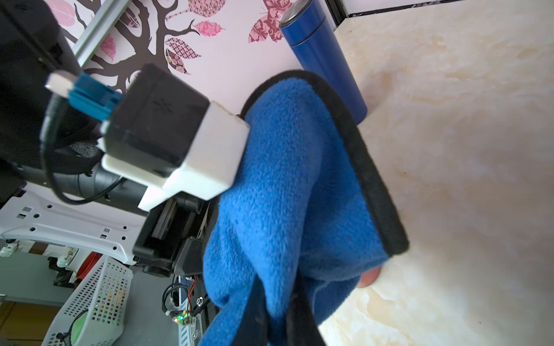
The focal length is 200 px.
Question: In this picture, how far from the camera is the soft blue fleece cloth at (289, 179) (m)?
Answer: 0.077 m

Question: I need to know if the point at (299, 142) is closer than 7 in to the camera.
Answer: yes

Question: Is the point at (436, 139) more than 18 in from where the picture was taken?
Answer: no

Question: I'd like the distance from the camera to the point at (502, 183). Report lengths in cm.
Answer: 26.4 cm

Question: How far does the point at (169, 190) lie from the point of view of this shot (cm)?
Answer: 8.8 cm

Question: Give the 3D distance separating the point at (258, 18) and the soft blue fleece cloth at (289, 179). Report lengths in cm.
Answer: 66.9 cm

